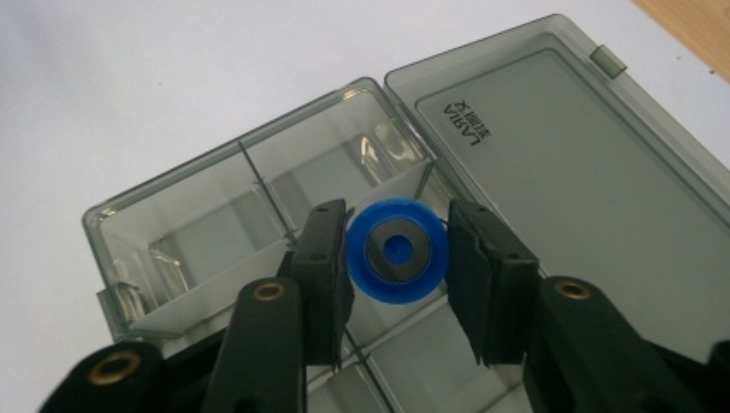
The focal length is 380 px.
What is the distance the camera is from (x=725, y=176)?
19.3 cm

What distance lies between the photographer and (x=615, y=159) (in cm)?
19.7

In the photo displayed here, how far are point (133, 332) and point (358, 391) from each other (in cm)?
9.0

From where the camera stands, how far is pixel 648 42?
0.770 ft

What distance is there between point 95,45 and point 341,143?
0.529ft

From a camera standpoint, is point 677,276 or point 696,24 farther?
point 696,24

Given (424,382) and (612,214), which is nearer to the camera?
(424,382)

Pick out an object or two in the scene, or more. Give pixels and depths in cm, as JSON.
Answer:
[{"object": "box", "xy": [214, 233], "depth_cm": 18.1}]

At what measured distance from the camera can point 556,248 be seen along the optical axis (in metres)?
0.178

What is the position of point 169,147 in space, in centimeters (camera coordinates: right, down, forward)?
(-10.4, -3.1, 19.8)

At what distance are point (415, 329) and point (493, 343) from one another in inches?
3.91

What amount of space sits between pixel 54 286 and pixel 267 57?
16.0 cm

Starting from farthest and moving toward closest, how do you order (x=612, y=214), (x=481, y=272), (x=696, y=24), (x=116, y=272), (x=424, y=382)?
1. (x=696, y=24)
2. (x=612, y=214)
3. (x=424, y=382)
4. (x=116, y=272)
5. (x=481, y=272)

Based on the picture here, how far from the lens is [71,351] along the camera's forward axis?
0.161 m

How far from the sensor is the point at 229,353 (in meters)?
0.051

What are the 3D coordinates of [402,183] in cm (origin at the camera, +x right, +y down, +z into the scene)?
(1.6, -1.0, 15.7)

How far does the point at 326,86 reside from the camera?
0.216 metres

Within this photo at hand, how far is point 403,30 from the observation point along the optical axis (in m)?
0.235
